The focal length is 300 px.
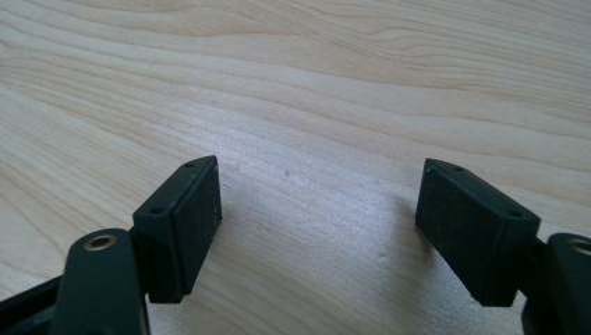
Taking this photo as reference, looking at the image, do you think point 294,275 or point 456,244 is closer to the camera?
point 456,244

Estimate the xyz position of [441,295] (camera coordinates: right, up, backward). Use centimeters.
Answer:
(4.5, -4.0, -9.3)

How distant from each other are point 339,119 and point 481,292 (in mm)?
79

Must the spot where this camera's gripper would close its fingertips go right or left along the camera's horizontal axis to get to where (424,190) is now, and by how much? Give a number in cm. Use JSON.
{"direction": "right", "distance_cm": 2.9}

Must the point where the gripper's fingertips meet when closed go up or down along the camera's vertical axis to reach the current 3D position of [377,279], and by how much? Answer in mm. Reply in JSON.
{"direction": "down", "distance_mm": 29}

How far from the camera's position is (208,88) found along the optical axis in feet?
0.43

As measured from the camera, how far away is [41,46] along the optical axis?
0.14 m

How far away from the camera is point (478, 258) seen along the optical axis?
65 millimetres

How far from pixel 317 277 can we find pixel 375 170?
0.04 m

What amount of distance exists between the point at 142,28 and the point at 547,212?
0.19 meters

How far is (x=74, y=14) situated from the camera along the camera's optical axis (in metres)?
0.15

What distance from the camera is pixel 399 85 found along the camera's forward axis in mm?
133

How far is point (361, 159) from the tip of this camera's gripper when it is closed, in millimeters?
19

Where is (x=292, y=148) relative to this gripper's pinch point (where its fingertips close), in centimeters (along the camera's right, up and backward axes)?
(-1.0, 1.4, -0.5)

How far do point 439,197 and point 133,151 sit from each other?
4.29 inches

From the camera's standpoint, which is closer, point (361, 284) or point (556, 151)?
point (361, 284)

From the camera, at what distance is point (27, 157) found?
11.6 centimetres

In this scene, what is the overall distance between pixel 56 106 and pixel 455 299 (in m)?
0.17

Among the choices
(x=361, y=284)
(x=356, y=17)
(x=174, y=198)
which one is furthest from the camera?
(x=356, y=17)

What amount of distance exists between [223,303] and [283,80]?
9.2cm

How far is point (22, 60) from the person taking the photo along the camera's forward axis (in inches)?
5.50

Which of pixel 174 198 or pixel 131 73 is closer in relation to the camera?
pixel 174 198

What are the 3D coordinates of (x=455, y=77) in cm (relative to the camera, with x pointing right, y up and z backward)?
(7.2, 4.0, -13.5)

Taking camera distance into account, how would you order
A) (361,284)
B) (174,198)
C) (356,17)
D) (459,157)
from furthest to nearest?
(356,17) → (459,157) → (361,284) → (174,198)

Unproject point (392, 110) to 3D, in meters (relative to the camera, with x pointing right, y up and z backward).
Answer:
(0.041, 0.023, -0.126)

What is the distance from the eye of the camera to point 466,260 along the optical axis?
2.73 inches

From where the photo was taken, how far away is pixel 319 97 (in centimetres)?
13.0
